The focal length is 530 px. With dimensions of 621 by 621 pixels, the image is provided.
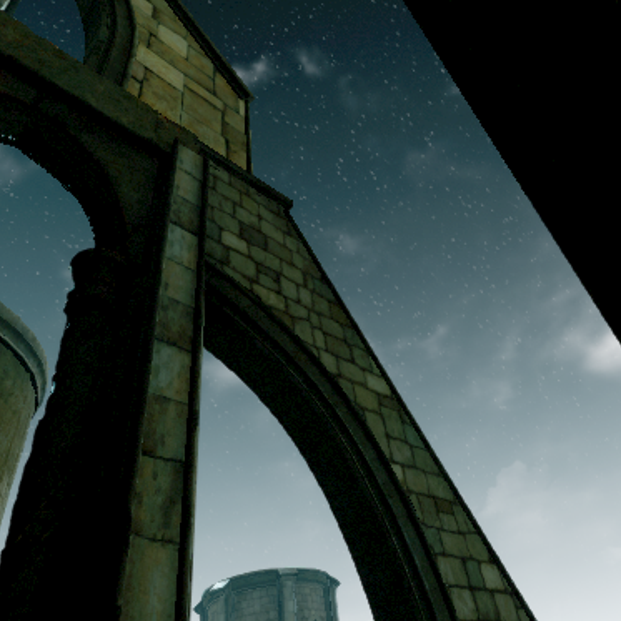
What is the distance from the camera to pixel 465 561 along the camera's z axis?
5.91 metres

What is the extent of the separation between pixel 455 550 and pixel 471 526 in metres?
0.57

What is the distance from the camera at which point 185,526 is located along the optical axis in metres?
3.82

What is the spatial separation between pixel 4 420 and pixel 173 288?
557cm

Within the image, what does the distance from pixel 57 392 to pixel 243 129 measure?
5.32 metres

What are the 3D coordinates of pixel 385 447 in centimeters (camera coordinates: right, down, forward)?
(86, 150, 606)

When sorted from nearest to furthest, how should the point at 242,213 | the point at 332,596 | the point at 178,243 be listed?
1. the point at 178,243
2. the point at 242,213
3. the point at 332,596

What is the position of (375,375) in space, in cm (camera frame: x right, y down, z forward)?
(84, 79, 676)

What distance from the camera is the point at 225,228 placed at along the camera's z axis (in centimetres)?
631

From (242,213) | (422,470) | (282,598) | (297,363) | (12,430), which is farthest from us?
(282,598)

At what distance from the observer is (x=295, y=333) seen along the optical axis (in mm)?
6092

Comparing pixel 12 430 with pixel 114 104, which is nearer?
pixel 114 104

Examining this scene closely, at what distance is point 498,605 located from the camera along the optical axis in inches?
232

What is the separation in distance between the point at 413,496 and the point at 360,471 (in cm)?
69

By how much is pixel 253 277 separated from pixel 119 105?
251 centimetres

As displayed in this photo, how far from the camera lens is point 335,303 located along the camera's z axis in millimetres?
7080

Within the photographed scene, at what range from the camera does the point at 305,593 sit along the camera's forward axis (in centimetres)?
2778

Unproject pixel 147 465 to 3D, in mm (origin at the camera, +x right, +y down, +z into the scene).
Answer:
(-1123, 1058, 3911)

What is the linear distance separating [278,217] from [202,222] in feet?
5.43

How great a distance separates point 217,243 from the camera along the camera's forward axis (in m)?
6.02

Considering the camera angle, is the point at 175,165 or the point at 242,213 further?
the point at 242,213

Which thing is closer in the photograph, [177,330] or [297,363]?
[177,330]

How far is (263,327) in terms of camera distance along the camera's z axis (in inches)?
231
